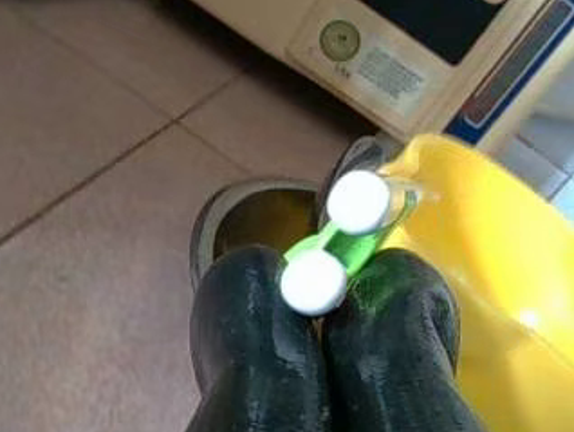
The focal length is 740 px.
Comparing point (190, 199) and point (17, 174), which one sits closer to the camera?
point (17, 174)

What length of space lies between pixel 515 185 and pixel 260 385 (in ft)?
0.659

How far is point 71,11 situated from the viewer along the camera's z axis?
1.041 feet

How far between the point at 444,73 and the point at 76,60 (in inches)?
7.04

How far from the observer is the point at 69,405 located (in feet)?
0.483

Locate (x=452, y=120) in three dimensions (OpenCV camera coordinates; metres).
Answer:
(0.083, -0.047, 0.376)

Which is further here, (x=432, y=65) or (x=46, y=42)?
(x=432, y=65)

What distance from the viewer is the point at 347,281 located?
9.1 cm

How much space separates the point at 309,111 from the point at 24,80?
185mm

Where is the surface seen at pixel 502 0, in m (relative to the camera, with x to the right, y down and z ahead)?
(0.100, -0.099, 0.352)

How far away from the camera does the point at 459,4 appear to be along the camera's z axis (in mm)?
354

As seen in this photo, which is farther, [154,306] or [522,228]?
[522,228]

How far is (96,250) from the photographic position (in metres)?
0.195

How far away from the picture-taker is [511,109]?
0.372 m

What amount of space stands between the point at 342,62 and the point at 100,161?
17.1 cm

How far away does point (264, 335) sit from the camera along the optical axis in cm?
8.0

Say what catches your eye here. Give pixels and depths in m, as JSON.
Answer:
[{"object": "round sticker", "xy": [340, 40], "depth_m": 0.365}, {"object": "white label", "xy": [390, 75], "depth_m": 0.369}]

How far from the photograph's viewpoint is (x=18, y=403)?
0.140 meters
